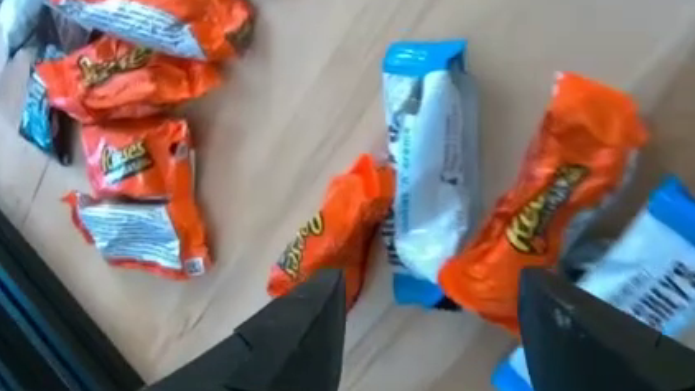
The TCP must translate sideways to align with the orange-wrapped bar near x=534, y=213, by 32 mm to the right.
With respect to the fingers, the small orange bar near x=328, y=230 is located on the left.
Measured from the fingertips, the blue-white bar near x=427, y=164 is 68 mm away.
